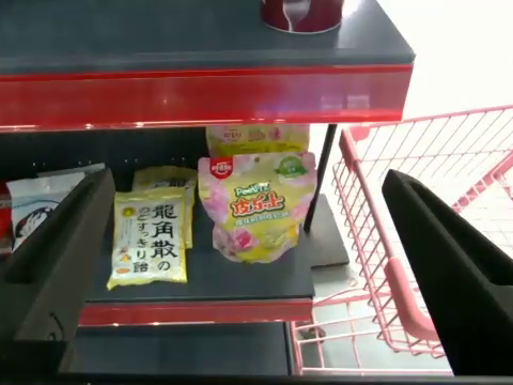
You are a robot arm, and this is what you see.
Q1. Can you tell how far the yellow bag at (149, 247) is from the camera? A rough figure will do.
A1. 61 cm or so.

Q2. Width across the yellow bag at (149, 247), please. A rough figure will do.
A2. Approximately 12 cm.

